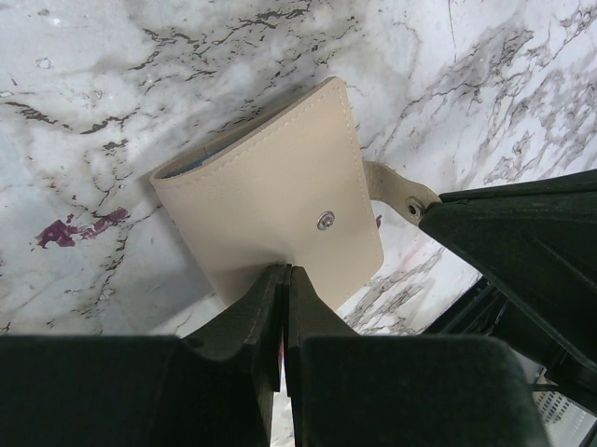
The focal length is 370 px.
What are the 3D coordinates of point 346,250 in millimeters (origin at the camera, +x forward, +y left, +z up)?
(167, -20, -10)

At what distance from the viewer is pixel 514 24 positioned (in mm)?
220

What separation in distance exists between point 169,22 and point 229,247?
0.235 feet

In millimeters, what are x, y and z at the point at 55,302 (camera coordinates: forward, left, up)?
(113, 77, -23)

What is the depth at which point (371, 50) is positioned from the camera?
0.157m

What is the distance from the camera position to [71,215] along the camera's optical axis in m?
0.107

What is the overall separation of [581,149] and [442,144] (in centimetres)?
29.4

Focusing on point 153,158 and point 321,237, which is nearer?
point 153,158

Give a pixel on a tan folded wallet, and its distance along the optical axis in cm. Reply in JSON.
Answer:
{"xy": [270, 205], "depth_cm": 12.9}

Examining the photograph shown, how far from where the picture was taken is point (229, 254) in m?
0.130

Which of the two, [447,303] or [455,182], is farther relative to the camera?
[447,303]

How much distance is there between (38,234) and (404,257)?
19.9 cm

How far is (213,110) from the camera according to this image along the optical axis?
0.123m

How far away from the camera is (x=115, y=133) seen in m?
0.107

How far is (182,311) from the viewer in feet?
0.476

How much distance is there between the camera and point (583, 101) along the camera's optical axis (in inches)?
13.70

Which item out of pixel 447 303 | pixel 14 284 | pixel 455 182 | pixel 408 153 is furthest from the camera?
pixel 447 303

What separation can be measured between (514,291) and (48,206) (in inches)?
6.22
